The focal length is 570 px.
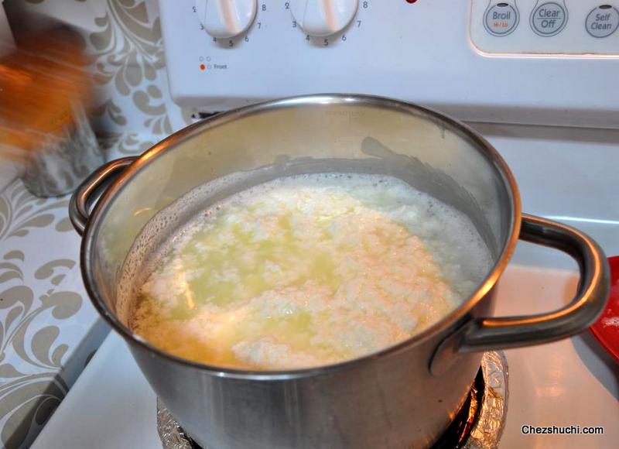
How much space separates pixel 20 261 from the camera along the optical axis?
785mm

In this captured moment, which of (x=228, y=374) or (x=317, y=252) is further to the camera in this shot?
(x=317, y=252)

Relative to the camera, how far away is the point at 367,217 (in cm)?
67

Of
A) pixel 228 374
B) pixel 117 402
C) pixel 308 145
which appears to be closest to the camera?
pixel 228 374

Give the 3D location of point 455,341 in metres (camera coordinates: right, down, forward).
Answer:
(0.09, 0.07, 0.36)

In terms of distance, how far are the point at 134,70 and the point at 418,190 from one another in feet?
1.69

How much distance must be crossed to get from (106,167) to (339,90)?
26 cm

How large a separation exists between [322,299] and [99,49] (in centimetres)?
60

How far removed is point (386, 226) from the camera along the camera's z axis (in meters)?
0.65

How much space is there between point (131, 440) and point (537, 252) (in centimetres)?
50

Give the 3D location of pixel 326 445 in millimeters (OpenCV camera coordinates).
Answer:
(12, 152, 396)

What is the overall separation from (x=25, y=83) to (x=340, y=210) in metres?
0.54

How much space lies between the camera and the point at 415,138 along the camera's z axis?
0.61 metres

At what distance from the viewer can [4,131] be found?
0.87m

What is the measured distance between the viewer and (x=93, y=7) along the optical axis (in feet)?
2.84

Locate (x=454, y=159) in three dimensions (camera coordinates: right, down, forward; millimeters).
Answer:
(146, -65, 578)

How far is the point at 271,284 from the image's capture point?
592mm

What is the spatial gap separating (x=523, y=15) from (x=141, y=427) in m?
0.54

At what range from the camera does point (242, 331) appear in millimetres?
537

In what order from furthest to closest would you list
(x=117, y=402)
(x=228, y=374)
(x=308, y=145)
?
(x=308, y=145) → (x=117, y=402) → (x=228, y=374)

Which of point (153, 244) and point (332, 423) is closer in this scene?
point (332, 423)

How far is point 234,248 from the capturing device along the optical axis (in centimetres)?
65

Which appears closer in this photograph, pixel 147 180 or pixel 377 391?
pixel 377 391
